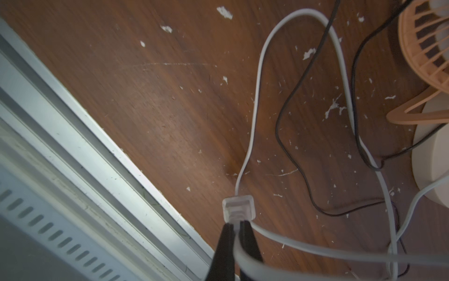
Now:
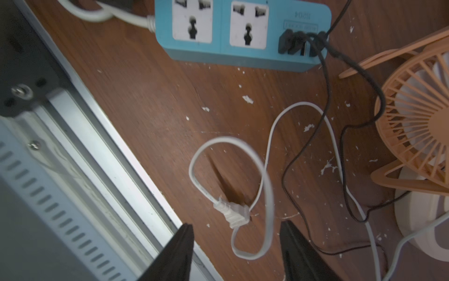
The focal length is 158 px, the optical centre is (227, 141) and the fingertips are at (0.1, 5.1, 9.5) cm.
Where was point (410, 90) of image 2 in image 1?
out of view
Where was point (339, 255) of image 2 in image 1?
[346, 215]
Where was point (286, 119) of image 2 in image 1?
[279, 42]
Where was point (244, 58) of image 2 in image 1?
out of view
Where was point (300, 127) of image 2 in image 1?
[298, 53]
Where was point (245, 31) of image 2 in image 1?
out of view
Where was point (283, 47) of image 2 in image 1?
out of view
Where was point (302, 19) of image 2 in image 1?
out of view
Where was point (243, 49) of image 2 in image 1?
out of view
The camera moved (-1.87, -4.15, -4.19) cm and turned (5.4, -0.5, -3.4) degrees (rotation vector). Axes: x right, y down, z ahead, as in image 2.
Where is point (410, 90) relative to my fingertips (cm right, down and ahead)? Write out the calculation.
Match in image 1: out of view, so can't triangulate
Depth by eye ≈ 14.1 cm
Right of the camera ≈ 16.4 cm
Down from the camera ≈ -4.3 cm
From the fingertips = (right, down, depth) − fingertips = (16.4, -4.3, 14.1) − (0.1, 5.1, 9.5) = (16.3, -9.4, 4.6) cm
Would closing now pinch that exact spot? no
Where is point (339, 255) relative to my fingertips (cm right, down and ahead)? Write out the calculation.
Match in image 1: (346, 215)
Lens distortion: small, but non-square pixels can throw off triangulation
Depth by eye ≈ 23.0 cm
Right of the camera ≈ 16.4 cm
Down from the camera ≈ 15.5 cm
From the fingertips = (right, down, depth) − fingertips = (16.4, 15.5, 23.0) − (0.1, 5.1, 9.5) = (16.3, 10.4, 13.5) cm
Would closing now pinch that exact spot? no
